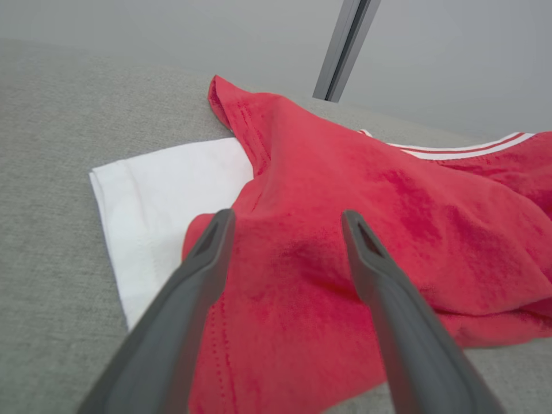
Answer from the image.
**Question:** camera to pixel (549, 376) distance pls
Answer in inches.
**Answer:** 5.6 inches

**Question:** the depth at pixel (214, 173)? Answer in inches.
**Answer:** 7.3 inches

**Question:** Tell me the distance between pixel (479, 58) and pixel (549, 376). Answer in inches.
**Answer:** 24.9 inches

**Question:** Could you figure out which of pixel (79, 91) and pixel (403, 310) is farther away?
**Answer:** Pixel (79, 91)

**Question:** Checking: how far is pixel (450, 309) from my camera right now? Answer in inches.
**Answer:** 5.3 inches

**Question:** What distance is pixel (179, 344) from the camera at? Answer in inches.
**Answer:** 2.5 inches

